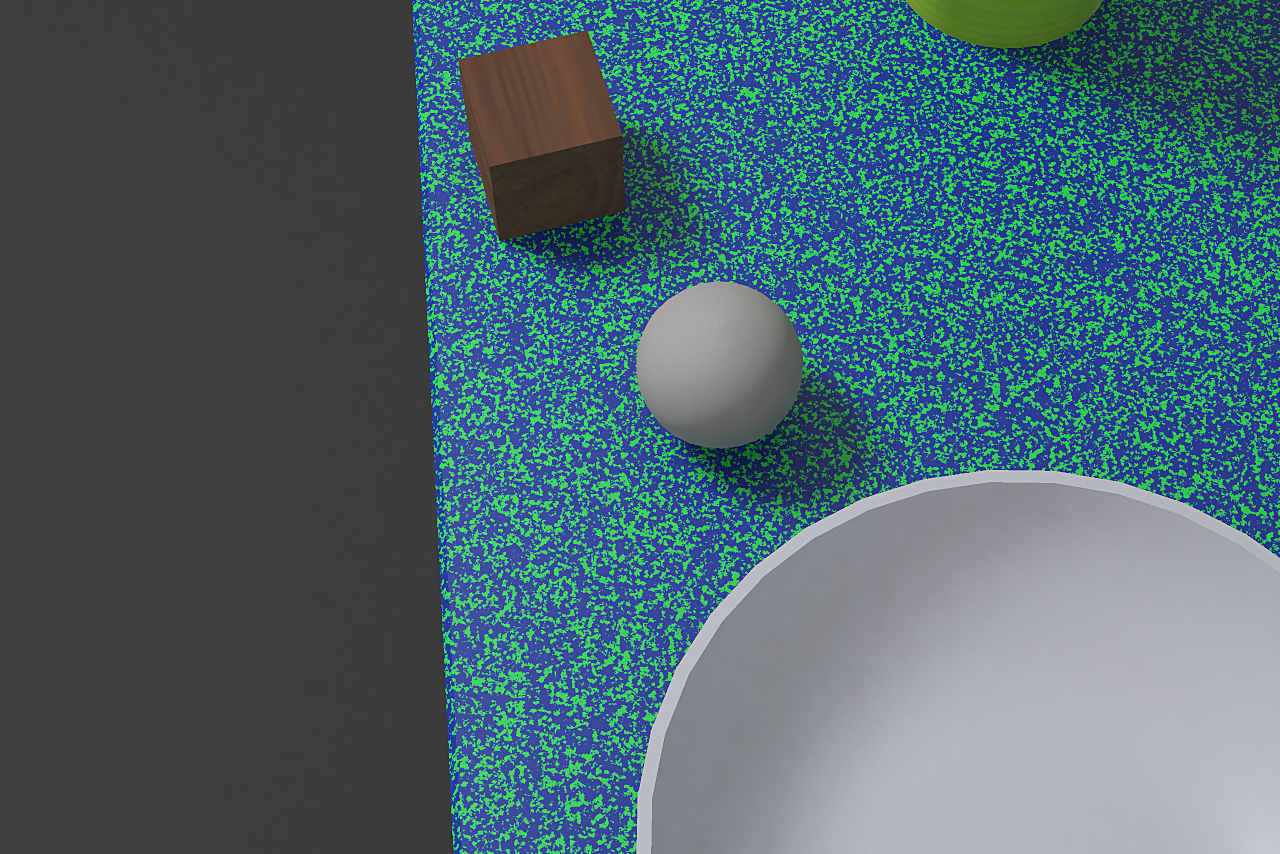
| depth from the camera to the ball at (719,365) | 48cm |
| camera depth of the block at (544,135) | 52cm |
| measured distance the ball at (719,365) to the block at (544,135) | 8cm |
